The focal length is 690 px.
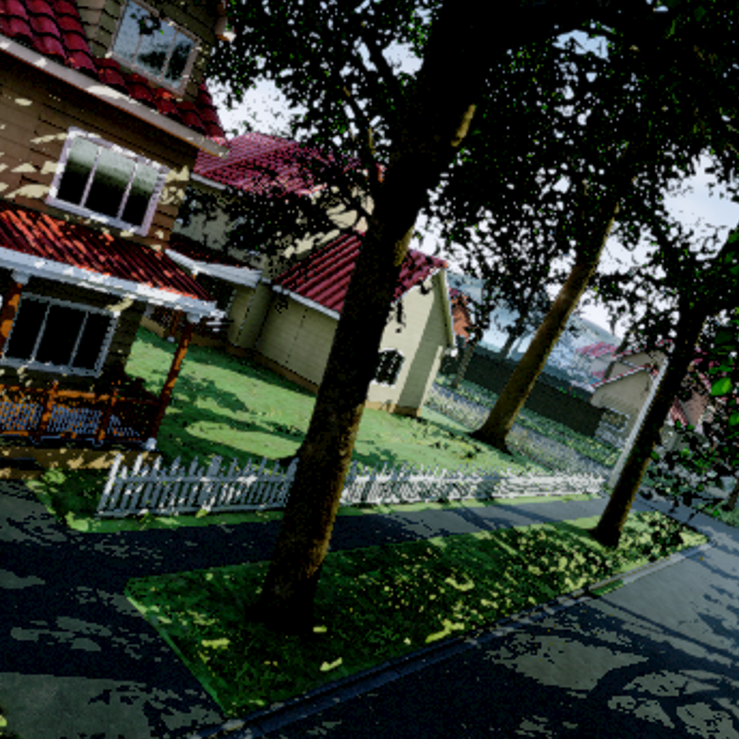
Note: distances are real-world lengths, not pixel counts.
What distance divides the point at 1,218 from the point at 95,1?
13.5ft

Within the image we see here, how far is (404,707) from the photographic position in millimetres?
9236

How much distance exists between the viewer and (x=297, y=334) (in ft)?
91.2

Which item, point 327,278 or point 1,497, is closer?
point 1,497

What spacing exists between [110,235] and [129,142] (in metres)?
1.73

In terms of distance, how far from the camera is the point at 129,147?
13.0 meters

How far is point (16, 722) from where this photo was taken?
6.67 m

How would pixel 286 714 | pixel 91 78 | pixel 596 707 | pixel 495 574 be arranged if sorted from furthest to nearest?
1. pixel 495 574
2. pixel 91 78
3. pixel 596 707
4. pixel 286 714

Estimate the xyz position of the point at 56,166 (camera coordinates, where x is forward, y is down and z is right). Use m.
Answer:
(12.18, -3.48, -5.34)

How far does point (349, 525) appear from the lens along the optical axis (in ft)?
48.5

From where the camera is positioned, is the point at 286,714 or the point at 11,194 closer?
the point at 286,714

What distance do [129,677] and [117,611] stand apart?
122 centimetres

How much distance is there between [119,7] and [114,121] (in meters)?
1.83

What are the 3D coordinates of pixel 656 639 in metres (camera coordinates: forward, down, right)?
(15.29, 6.18, 6.58)

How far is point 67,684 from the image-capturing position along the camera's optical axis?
7.37 meters

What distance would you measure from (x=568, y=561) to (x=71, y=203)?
14.5 metres

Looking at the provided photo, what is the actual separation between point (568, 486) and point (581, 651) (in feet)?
45.9

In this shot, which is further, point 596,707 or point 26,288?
point 26,288

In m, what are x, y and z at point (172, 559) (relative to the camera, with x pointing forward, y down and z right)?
(10.60, 2.92, -2.98)

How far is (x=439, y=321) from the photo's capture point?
29.3 metres

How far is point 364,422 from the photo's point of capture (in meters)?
25.2

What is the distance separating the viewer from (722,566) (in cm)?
2553

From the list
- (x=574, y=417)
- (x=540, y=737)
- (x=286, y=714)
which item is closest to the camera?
(x=286, y=714)
